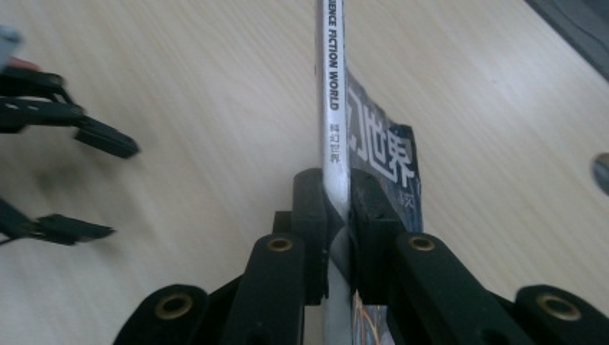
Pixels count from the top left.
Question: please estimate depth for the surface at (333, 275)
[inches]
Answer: 3.3 in

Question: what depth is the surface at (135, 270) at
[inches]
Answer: 9.2 in

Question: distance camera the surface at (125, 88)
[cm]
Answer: 27.2 cm

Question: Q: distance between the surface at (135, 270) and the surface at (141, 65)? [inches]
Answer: 7.0 in

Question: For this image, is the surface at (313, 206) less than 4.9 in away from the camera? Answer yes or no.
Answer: yes

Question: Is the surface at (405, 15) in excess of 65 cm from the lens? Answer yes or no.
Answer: no

